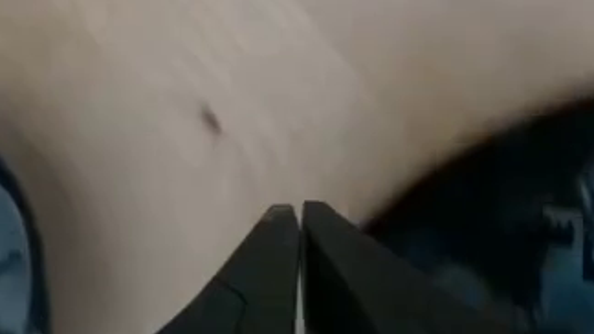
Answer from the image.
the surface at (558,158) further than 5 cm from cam yes
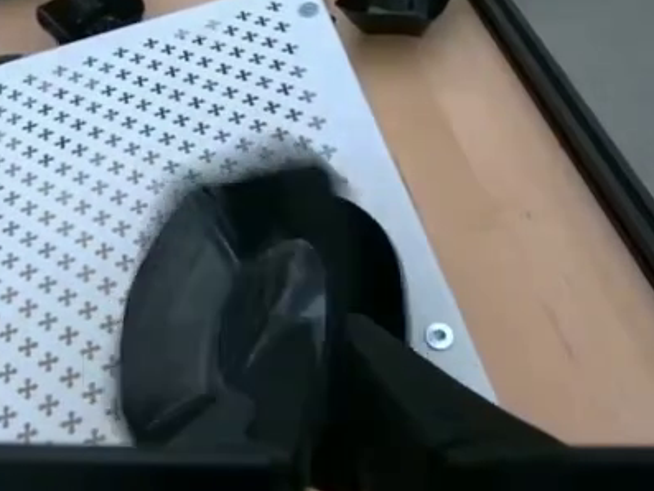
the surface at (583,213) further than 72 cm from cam no
